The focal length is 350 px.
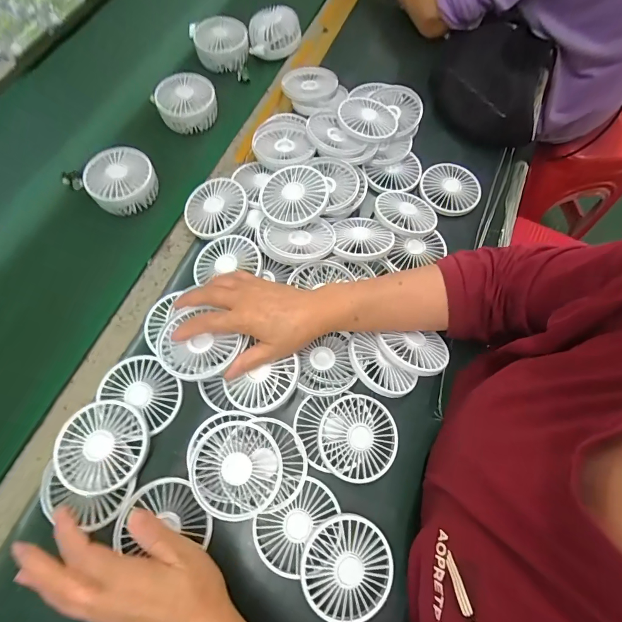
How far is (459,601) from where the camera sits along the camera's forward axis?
0.728ft

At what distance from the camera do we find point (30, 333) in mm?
643

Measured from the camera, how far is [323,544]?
1.094 feet

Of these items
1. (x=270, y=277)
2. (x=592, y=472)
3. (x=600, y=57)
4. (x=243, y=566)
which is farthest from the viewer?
(x=600, y=57)

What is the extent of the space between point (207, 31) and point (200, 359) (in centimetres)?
57.9

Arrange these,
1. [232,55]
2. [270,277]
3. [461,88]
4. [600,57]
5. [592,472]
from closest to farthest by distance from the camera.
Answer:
[592,472], [270,277], [461,88], [232,55], [600,57]

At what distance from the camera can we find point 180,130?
0.549m

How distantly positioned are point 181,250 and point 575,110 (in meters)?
0.849

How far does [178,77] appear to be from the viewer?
1.787 feet

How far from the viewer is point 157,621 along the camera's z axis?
0.260 meters

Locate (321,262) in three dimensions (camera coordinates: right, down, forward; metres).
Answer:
(0.013, -0.059, 0.432)

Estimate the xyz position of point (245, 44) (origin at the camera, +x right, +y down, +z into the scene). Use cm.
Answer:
(-11.4, -46.0, 60.7)

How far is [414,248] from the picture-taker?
0.463 meters

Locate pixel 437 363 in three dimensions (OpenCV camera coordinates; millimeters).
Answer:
(137, 57, 381)

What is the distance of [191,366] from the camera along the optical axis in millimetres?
368

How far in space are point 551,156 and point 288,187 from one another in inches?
29.71

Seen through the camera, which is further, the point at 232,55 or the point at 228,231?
the point at 232,55

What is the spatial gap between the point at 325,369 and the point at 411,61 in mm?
579

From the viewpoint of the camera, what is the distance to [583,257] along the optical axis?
28.8cm

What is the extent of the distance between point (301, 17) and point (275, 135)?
24.49 inches

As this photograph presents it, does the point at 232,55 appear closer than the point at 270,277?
No

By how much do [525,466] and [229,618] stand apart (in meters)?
0.252
